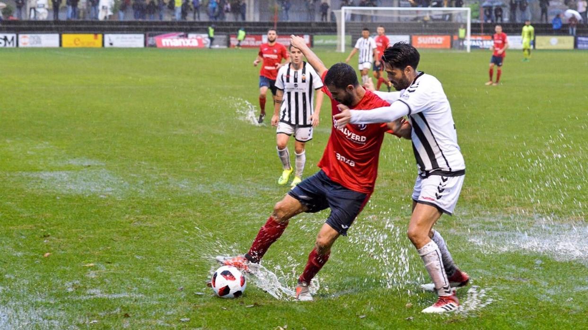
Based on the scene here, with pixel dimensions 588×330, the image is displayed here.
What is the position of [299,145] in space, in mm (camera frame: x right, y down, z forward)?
(81, -306, 11508)

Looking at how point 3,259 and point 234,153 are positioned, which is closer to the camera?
point 3,259

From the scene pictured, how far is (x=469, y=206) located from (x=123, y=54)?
1373 inches

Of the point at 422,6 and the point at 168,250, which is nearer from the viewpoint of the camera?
the point at 168,250

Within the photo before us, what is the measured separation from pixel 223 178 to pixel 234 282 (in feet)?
17.6

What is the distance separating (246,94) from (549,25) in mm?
36544

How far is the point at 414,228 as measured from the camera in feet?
19.6

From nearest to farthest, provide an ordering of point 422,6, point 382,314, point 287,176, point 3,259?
point 382,314
point 3,259
point 287,176
point 422,6

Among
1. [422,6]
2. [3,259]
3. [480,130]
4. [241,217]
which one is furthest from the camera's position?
[422,6]

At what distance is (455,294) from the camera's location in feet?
20.9

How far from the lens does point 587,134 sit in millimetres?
15898

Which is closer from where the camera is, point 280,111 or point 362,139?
point 362,139

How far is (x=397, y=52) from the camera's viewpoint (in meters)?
5.89

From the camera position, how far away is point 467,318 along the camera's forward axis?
19.6ft

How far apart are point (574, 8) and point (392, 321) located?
182ft

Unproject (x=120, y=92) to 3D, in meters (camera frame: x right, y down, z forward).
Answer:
(-5.58, -2.34, 23.75)

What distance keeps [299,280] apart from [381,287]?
824 millimetres

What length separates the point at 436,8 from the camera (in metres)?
46.8

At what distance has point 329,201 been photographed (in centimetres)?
635

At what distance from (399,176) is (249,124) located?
6623 mm

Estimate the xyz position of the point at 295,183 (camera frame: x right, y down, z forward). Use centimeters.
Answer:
(3, 29, 1136)

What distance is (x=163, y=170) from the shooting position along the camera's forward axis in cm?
1217

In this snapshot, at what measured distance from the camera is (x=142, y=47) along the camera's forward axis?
49.8 metres
